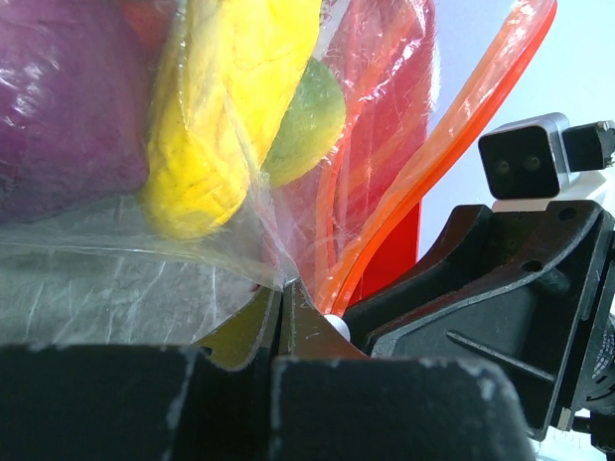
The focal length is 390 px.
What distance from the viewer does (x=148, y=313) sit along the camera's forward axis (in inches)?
8.98

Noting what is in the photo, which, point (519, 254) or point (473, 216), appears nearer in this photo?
point (519, 254)

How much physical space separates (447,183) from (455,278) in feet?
1.976

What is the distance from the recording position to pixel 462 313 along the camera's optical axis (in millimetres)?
148

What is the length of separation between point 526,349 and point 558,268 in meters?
0.037

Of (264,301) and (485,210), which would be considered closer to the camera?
(264,301)

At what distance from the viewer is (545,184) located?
21.1 cm

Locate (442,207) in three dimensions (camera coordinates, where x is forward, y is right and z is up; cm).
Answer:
(75.4, 26.1, 4.5)

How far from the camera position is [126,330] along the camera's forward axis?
21.5 centimetres

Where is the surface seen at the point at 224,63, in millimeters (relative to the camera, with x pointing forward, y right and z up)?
(126, -27, 54)

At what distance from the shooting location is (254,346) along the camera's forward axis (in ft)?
0.259

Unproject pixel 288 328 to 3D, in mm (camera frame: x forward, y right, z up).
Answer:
(92, -4, -23)

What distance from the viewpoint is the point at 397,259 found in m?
0.524

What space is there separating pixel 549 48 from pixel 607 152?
63.5 centimetres

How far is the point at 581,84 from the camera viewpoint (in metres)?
0.667

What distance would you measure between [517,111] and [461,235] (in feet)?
2.068

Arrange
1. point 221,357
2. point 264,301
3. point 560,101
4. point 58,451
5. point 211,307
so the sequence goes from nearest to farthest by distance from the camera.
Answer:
point 58,451 < point 221,357 < point 264,301 < point 211,307 < point 560,101

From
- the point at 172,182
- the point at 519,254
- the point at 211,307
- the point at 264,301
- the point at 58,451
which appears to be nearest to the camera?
the point at 58,451

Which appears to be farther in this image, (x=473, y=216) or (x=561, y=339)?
(x=473, y=216)

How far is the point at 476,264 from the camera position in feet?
0.664

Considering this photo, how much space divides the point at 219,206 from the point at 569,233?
5.64 inches

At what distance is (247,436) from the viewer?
0.200 ft

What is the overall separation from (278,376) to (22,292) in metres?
0.182
